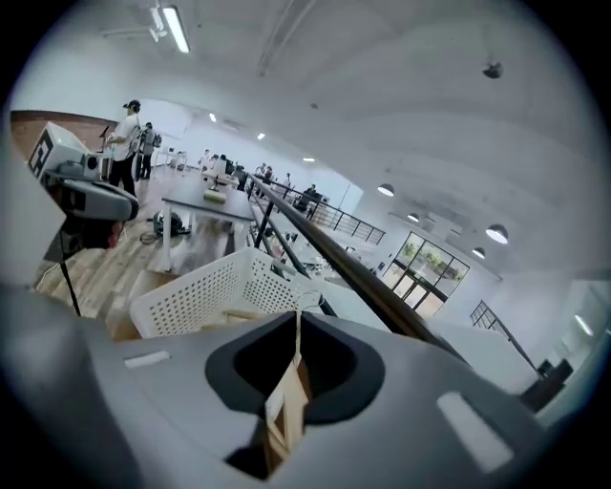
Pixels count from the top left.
the point at (393, 139) distance from the point at (227, 179) (feet): 14.5
distance from camera to the point at (309, 226) (feet): 2.4
range the point at (186, 232) to the point at (183, 227) (feet): 0.3
direct distance the point at (309, 226)–the point at (403, 144) (feet): 14.2
the point at (393, 139)/the point at (183, 227) farther from lens: point at (393, 139)
